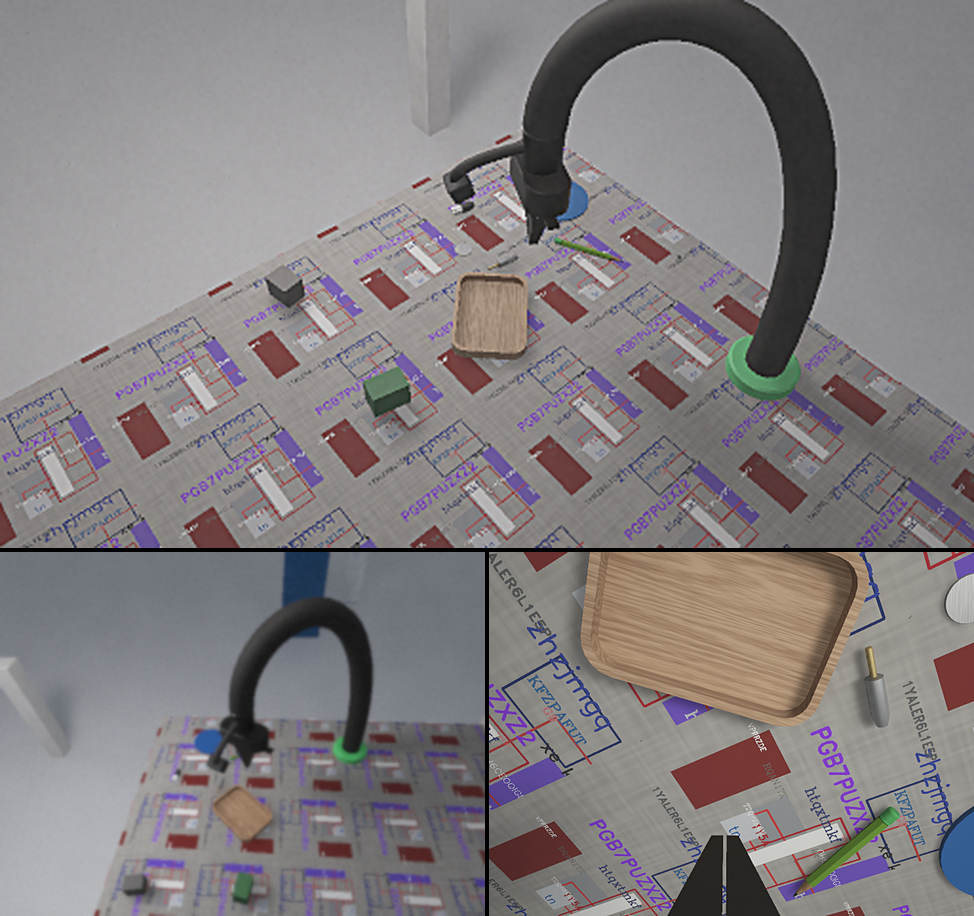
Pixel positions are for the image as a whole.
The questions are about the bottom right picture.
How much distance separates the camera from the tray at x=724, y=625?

20.9cm.

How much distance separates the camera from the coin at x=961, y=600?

19.8cm.

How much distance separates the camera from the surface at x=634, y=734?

24.6cm.

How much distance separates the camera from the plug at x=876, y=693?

21.4cm.

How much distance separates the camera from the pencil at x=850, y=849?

26.9cm.

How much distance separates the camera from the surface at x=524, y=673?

23.1cm.

